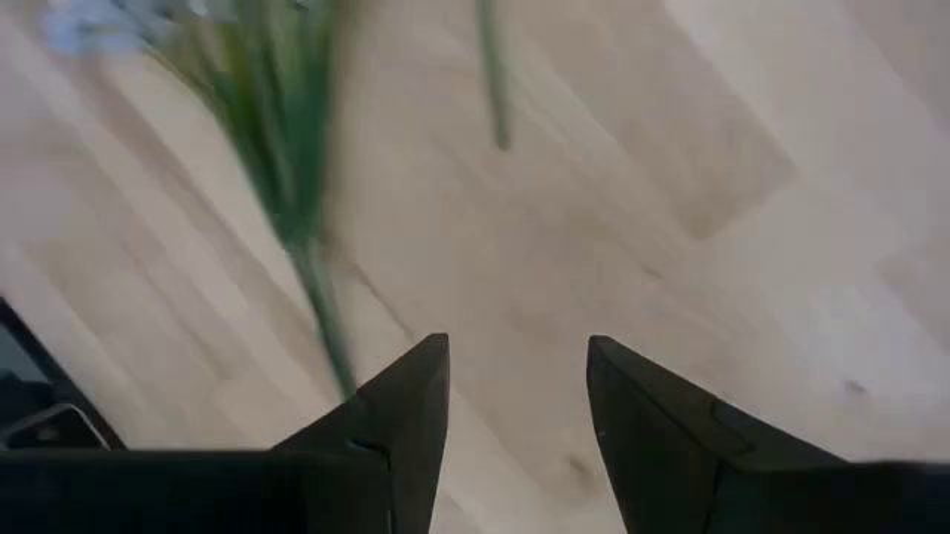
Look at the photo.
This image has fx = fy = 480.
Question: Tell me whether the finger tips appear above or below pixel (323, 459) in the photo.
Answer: above

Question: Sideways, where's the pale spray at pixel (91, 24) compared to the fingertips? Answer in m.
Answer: left 0.230 metres

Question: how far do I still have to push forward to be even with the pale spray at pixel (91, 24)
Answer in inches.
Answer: 8.1 inches

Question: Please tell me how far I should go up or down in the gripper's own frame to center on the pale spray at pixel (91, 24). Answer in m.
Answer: up 0.091 metres

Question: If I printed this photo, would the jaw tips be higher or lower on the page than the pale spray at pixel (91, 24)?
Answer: lower

